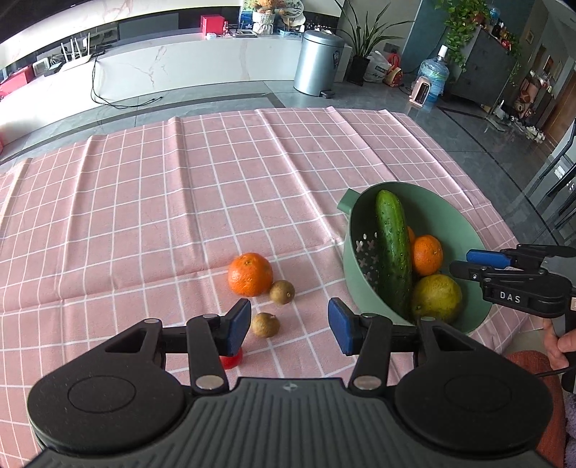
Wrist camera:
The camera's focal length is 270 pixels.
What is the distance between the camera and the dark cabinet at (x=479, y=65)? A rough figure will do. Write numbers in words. One hundred seventy-nine centimetres.
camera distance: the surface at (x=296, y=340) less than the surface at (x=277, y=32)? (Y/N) Y.
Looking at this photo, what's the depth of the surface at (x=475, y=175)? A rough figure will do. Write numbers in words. One hundred thirty-seven centimetres.
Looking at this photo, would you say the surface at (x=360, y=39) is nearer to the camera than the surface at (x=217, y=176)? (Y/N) N.
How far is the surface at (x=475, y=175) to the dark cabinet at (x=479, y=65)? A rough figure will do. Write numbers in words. One hundred sixty-six centimetres.
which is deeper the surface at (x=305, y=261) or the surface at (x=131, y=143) The surface at (x=131, y=143).
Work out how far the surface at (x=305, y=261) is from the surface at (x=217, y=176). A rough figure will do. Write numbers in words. Eighteen centimetres.
